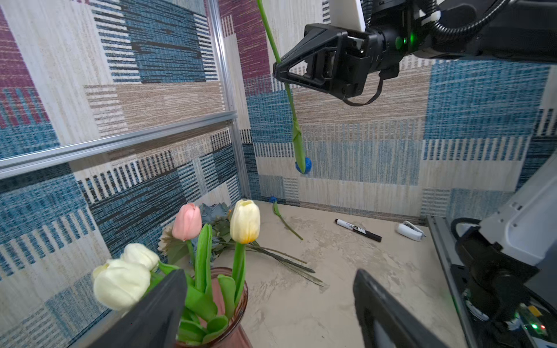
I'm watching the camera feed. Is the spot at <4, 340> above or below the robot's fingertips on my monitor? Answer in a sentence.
In the image, the spot at <4, 340> is below the robot's fingertips.
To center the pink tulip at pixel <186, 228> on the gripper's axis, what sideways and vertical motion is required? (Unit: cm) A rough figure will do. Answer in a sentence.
To line the gripper up with the pink tulip at pixel <186, 228> in its own frame, it should move 10 cm to the left and 8 cm down.
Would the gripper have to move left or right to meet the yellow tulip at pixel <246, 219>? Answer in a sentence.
The lateral correction needed for the yellow tulip at pixel <246, 219> is to the left.
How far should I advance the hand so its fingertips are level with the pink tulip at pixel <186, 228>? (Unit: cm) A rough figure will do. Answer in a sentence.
The approach depth from the fingertips to the pink tulip at pixel <186, 228> is about 12 cm.
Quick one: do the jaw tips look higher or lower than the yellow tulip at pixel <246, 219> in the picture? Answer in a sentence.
In the picture, the jaw tips appear lower than the yellow tulip at pixel <246, 219>.
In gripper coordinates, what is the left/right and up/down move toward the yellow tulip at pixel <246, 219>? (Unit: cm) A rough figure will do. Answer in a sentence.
The alignment correction needed for the yellow tulip at pixel <246, 219> in the tool frame is 2 cm to the left and 5 cm down.
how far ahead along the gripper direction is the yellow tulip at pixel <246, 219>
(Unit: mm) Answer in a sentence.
The forward distance from the fingertips along the approach axis to the yellow tulip at pixel <246, 219> is 99 mm.
